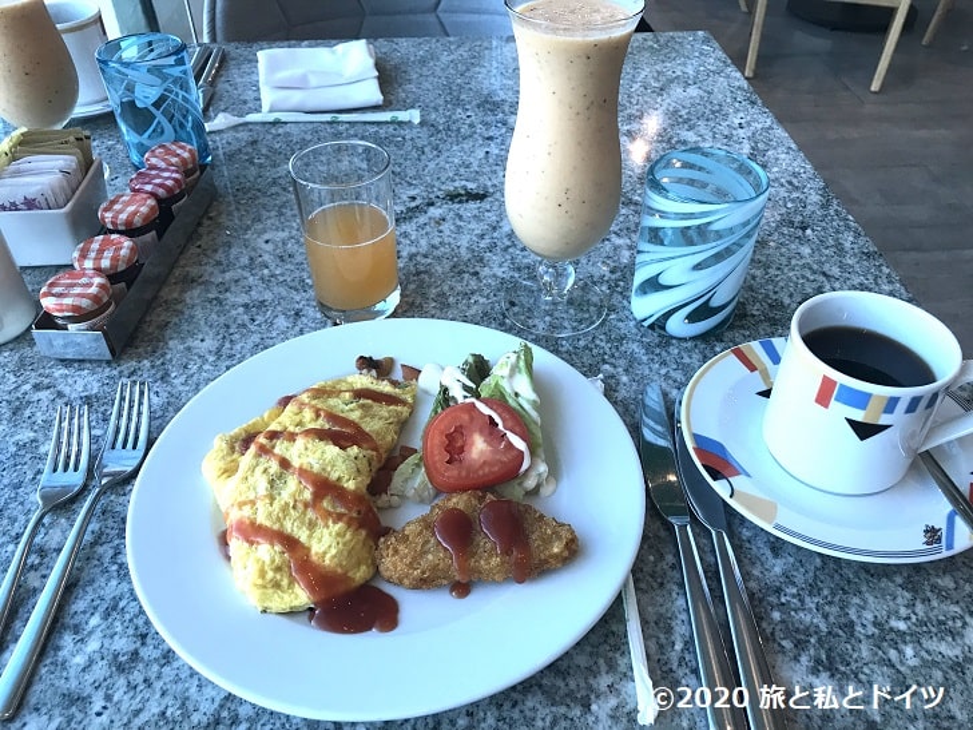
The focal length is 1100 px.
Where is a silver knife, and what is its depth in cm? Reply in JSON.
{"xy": [688, 555], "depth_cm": 56.5}
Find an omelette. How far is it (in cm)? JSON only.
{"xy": [306, 488], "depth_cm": 57.1}
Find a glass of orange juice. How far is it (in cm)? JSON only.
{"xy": [348, 227], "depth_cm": 70.9}
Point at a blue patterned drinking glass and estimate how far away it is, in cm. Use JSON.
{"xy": [697, 239], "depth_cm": 65.4}
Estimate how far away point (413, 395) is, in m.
0.638
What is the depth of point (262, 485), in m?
0.568
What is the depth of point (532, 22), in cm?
62.3
